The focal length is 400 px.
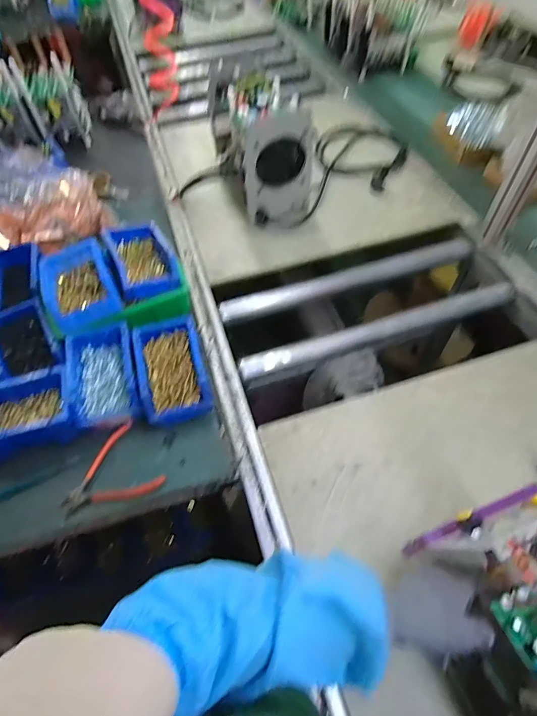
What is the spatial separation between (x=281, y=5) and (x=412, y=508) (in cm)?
206.6

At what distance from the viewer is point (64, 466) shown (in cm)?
61.9

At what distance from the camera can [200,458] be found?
0.607 meters

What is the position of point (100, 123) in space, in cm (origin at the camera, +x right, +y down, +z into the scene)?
(-53.5, -74.7, 127.0)

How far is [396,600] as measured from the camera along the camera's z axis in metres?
0.373

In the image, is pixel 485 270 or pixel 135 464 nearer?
pixel 135 464

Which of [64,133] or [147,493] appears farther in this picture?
[64,133]

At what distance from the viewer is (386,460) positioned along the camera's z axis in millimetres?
620

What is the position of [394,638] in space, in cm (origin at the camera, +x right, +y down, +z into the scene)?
(10.8, 24.1, 34.2)

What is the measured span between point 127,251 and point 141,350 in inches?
9.10

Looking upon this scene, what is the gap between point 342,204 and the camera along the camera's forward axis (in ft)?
3.225

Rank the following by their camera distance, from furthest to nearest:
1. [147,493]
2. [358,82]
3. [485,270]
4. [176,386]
[358,82] > [485,270] > [176,386] > [147,493]

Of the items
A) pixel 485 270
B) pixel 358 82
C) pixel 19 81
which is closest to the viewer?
pixel 485 270

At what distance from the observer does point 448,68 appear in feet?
4.478

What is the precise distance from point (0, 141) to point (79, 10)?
126.7cm

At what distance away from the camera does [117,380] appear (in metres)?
0.684

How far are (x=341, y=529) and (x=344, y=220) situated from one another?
0.699 meters

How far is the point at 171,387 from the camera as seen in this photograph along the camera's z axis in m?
0.639

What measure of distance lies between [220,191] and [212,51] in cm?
98.6

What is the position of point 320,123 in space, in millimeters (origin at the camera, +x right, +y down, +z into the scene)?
(145, -658, 1119)

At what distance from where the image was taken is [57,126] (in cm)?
114.0

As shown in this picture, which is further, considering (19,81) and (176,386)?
(19,81)

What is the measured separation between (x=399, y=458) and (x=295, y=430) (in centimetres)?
16.8
